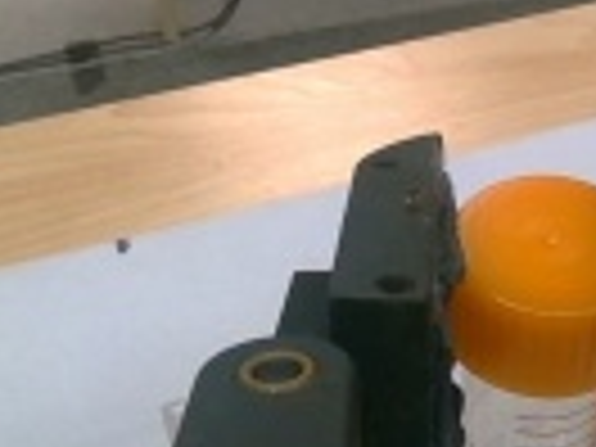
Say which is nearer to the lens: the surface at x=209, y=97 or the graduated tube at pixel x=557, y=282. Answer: The graduated tube at pixel x=557, y=282
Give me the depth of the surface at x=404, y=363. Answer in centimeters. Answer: 7.8 centimeters
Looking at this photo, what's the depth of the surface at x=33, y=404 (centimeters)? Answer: 28.3 centimeters
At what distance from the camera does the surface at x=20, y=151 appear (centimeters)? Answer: 39.5 centimeters
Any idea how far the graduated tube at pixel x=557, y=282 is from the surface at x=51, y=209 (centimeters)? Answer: 29.8 centimeters
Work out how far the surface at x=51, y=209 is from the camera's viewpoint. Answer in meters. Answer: 0.369 meters
